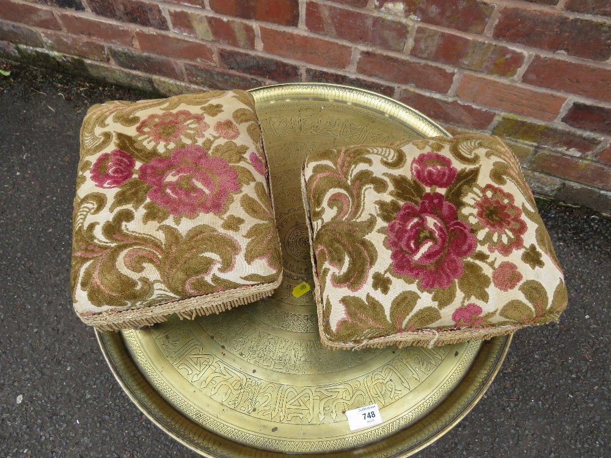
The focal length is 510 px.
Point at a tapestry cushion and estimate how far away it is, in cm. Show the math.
Pixel: (426, 243)
Opposite edges: (309, 223), (560, 268)
Size in the image = sqrt((560 - 309)^2 + (268 - 223)^2) = 255 px
Real size ≈ 32.0 cm
Distance = focal length * real size / size in the image = 510 * 32.0 / 255 = 64.0 cm
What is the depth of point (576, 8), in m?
0.788
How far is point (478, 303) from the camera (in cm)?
61.9
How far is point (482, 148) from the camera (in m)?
0.711
